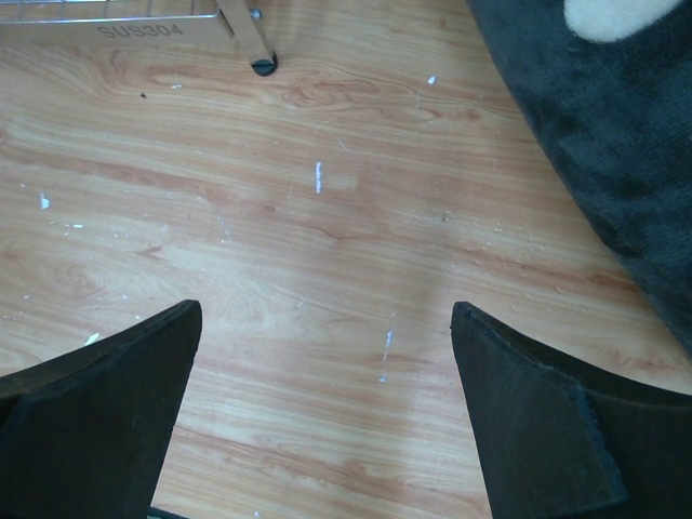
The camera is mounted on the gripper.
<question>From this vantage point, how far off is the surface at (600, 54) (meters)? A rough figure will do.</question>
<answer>0.19 meters</answer>
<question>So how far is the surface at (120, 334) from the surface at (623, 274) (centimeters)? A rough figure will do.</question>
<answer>34 centimeters</answer>
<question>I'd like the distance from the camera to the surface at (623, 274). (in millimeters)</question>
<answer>315 millimeters</answer>
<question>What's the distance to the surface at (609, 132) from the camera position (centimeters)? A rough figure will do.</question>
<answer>20 centimeters</answer>
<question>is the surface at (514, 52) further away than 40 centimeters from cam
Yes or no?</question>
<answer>no</answer>
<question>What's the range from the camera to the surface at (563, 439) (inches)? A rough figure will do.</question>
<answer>3 inches</answer>
